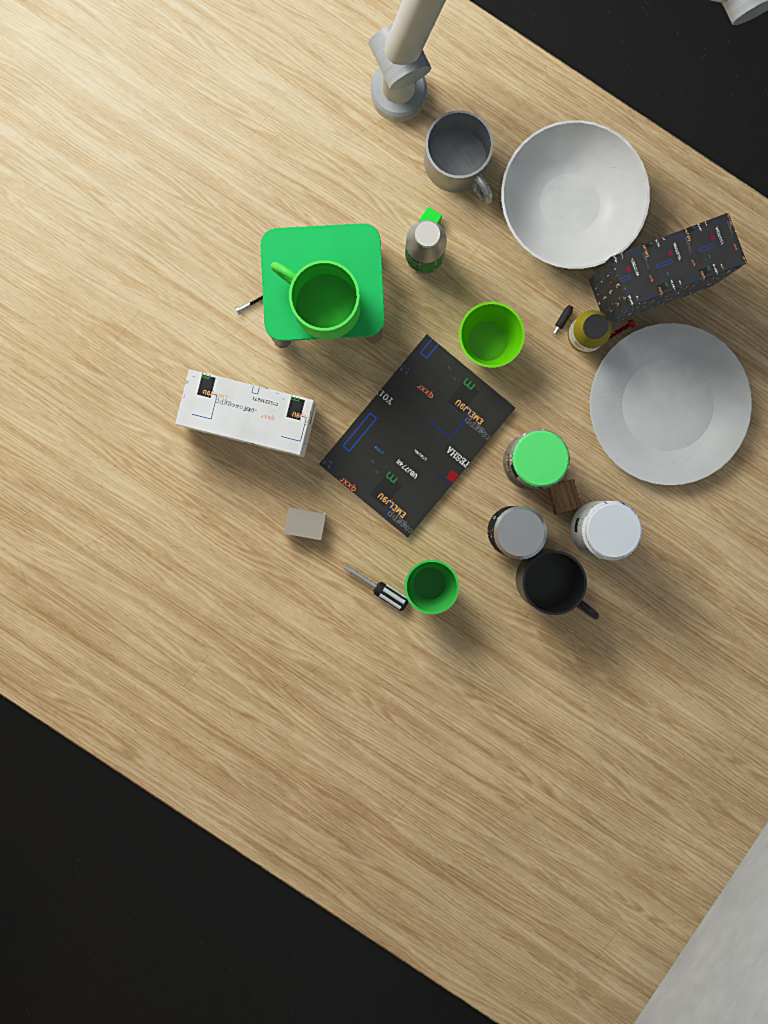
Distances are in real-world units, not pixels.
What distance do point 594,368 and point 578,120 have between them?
0.317 m

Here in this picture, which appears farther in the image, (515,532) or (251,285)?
(251,285)

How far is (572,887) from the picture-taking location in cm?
197.3

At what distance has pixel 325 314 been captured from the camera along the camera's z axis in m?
1.857

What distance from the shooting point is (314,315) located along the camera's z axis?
185.7cm

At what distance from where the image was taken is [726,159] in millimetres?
2767

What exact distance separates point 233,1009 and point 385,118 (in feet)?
5.488

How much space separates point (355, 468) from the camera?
1.959 meters

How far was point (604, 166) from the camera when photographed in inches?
76.89

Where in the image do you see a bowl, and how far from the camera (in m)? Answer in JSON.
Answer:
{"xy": [575, 194], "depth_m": 1.964}

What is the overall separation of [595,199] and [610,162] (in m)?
0.051

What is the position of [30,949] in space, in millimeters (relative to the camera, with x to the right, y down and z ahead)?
(-654, 809, 2774)

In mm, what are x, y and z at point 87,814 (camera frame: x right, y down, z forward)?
(-548, 559, 2773)

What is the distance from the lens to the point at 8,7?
1.967 metres

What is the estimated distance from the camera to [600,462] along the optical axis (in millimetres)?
1970

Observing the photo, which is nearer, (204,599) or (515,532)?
(515,532)

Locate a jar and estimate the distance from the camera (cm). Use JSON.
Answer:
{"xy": [606, 529], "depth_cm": 182.8}

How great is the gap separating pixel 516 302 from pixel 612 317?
0.136m
